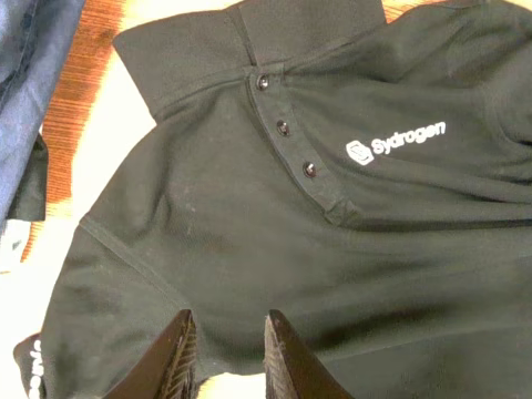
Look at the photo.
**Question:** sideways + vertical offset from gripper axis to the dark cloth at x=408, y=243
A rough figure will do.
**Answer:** Right by 14 cm, down by 8 cm.

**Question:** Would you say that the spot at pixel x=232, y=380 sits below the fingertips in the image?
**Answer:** Yes.

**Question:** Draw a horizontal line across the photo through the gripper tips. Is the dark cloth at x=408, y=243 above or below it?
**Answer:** Above.

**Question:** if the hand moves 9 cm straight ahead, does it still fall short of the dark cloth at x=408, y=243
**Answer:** Yes.

